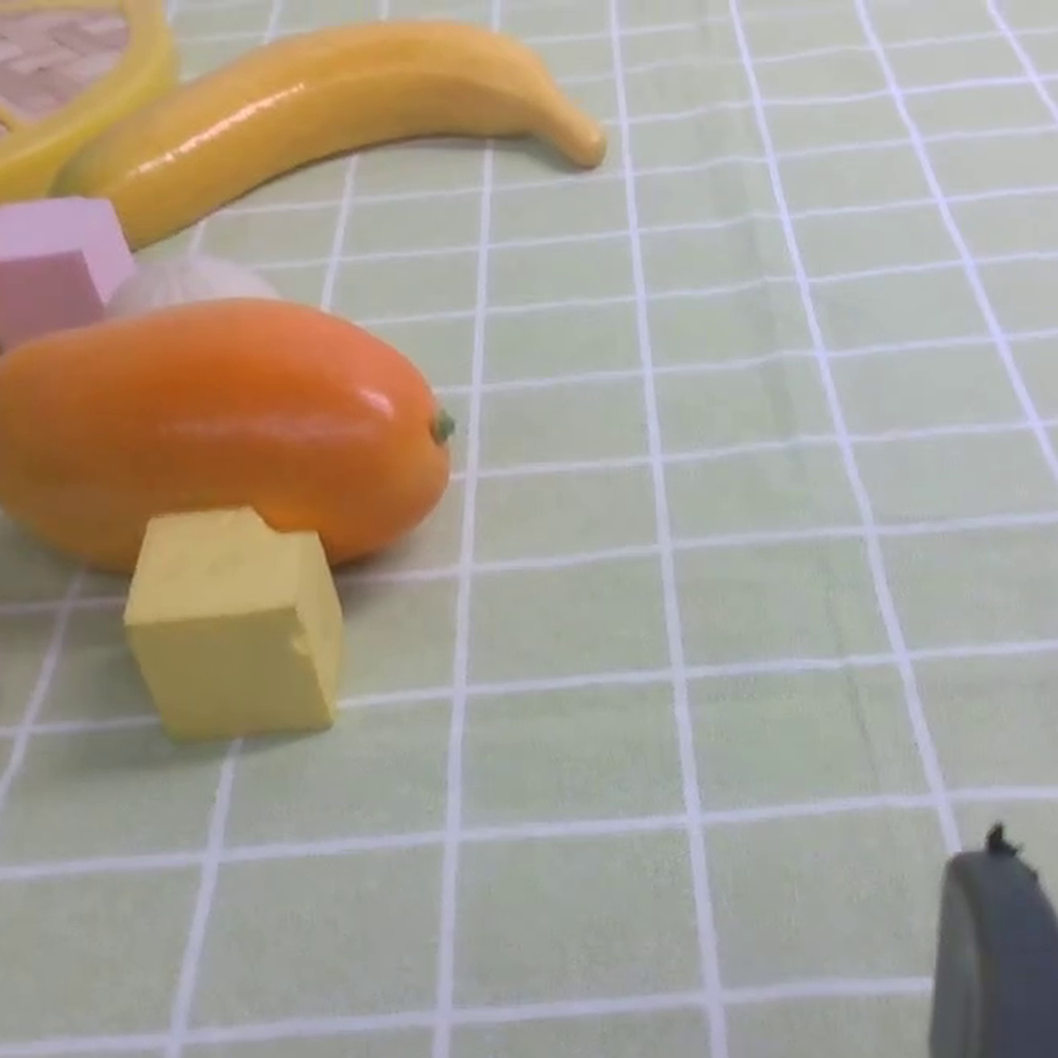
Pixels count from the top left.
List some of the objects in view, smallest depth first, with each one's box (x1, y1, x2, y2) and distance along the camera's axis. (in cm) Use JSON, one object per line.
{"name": "yellow block", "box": [124, 510, 342, 740], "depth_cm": 29.1}
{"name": "white garlic bulb", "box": [106, 255, 281, 318], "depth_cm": 38.2}
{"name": "yellow banana", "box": [53, 21, 606, 250], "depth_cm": 49.0}

